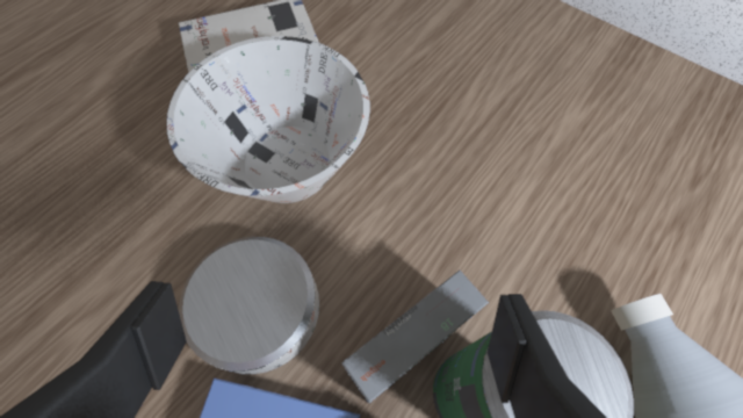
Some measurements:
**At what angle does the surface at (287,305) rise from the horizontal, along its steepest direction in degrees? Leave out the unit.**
0

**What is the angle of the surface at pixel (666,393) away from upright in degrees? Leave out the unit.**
33

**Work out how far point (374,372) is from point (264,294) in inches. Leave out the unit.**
3

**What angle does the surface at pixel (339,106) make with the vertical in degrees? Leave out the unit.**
23

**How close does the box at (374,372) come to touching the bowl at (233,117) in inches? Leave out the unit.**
4

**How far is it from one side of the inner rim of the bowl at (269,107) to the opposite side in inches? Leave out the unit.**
5

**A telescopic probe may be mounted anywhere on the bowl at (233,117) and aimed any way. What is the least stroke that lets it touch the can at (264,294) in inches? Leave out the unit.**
1

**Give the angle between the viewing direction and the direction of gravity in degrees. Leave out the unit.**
26

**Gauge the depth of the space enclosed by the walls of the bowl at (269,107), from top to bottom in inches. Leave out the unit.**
3

